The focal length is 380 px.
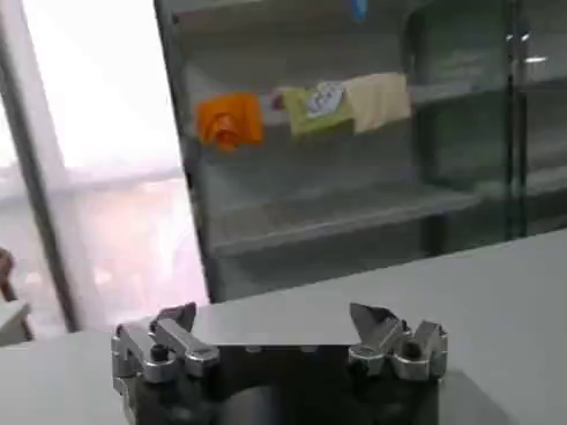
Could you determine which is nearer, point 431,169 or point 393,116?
point 393,116

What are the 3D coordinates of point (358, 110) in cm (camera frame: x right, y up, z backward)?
(21.9, 30.3, -115.5)

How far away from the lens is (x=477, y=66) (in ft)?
4.081

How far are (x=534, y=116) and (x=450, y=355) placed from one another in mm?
1669

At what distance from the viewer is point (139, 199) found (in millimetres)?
1649

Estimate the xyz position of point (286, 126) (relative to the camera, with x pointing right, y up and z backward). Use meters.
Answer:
(0.008, 0.271, -1.211)

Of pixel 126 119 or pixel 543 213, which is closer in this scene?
pixel 126 119

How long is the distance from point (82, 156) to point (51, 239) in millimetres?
402

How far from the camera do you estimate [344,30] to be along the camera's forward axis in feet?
4.966

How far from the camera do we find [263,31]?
1.423 metres

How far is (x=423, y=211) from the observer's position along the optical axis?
1257 mm

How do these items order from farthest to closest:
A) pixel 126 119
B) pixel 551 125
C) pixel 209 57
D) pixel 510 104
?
1. pixel 551 125
2. pixel 126 119
3. pixel 209 57
4. pixel 510 104

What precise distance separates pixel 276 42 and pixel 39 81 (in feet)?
3.252

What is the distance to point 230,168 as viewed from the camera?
1488 millimetres

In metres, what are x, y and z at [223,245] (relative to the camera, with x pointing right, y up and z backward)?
(-0.184, -0.100, -1.140)

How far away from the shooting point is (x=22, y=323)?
69.1 centimetres

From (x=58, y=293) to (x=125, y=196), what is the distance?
1.829ft

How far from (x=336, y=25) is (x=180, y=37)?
23.77 inches

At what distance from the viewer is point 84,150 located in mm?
1578

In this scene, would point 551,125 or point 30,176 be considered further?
point 551,125

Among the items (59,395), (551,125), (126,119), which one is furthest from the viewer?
(551,125)

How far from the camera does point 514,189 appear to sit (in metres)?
1.211

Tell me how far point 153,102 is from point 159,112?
51 mm
